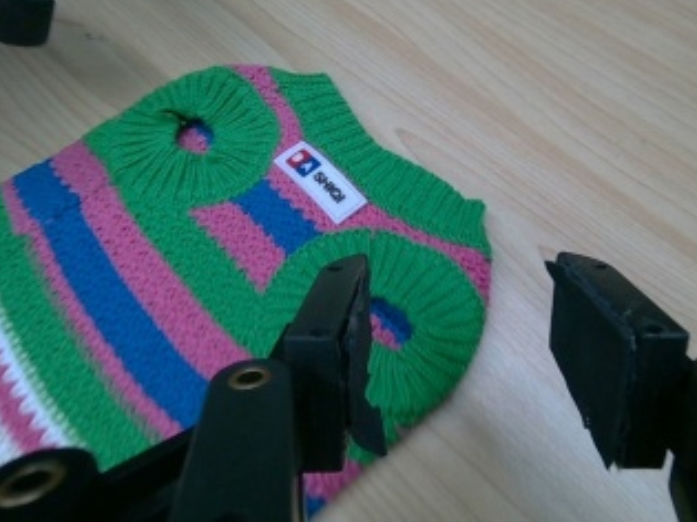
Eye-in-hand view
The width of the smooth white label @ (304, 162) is 0.014 meters.
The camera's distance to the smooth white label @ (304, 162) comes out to 0.179 meters.
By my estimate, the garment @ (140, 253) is 0.163 meters from the camera.
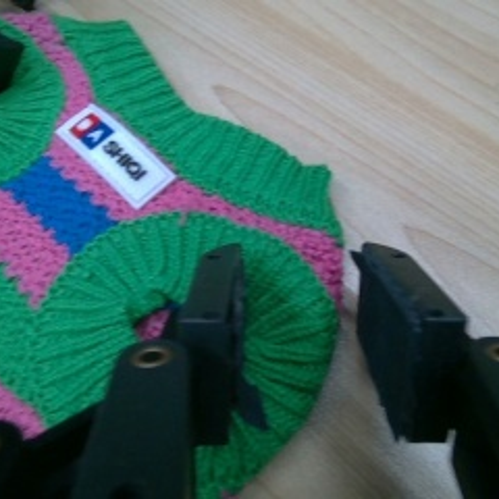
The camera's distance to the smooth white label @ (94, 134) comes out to 0.130 meters.
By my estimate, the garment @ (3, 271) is 0.114 meters from the camera.
